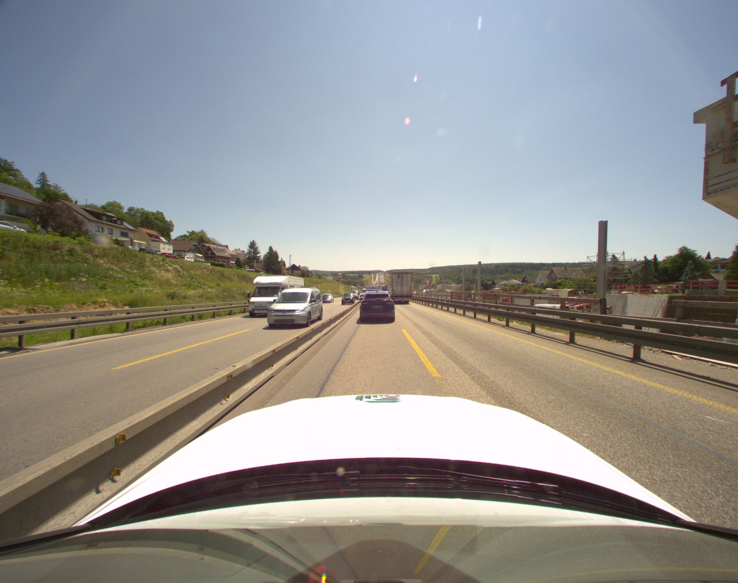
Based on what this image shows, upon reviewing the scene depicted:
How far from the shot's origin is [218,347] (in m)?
7.74

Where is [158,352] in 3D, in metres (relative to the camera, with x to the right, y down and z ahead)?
(-5.58, 1.60, 7.13)

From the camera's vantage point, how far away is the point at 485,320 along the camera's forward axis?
14099 mm

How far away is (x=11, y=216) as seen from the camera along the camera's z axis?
4535 centimetres

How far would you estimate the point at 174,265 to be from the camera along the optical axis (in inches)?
1948

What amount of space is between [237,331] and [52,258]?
28816 mm

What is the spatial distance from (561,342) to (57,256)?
133 feet

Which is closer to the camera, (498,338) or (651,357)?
(651,357)

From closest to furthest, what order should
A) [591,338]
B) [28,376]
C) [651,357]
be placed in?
[28,376], [651,357], [591,338]

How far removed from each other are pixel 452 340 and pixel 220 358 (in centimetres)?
640

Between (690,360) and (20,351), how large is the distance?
16659mm

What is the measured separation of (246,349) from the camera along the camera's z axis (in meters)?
7.41

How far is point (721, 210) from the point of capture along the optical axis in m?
7.26

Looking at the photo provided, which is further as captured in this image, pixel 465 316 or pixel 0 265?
pixel 0 265

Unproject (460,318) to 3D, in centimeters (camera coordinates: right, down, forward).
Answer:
(477, 159, 1527)

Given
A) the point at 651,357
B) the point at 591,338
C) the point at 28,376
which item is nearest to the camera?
the point at 28,376

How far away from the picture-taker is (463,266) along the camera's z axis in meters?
32.3

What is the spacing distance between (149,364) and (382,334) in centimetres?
634

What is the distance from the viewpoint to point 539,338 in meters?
8.66

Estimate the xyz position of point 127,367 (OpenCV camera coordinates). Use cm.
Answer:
(-510, 160, 572)

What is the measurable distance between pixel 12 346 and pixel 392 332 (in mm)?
12508

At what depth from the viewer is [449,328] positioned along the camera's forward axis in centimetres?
1124
